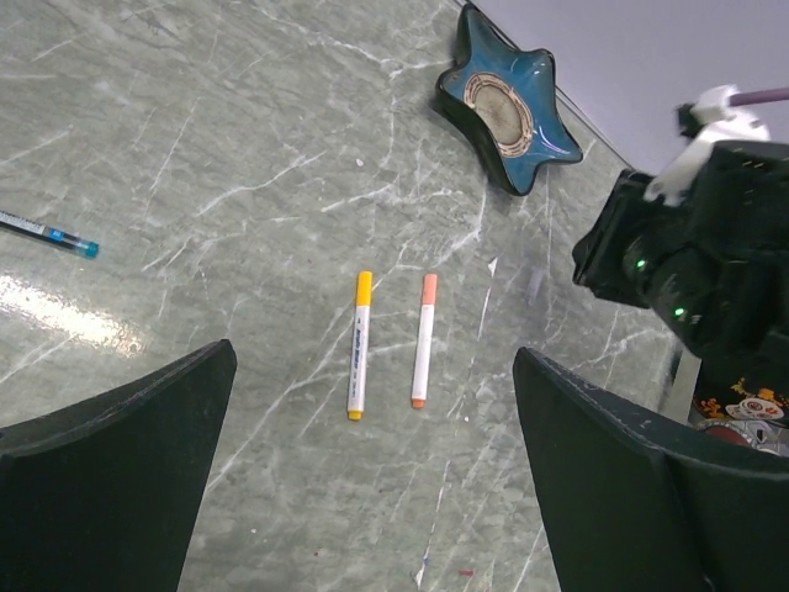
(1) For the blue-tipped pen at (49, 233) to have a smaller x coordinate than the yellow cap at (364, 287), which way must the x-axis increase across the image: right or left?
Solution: right
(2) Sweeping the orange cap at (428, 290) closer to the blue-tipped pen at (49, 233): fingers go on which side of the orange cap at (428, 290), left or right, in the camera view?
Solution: right
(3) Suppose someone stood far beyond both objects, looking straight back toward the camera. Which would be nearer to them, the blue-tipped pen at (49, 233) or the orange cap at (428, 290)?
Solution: the orange cap
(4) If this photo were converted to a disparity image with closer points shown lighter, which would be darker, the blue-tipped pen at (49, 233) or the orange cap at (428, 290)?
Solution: the orange cap
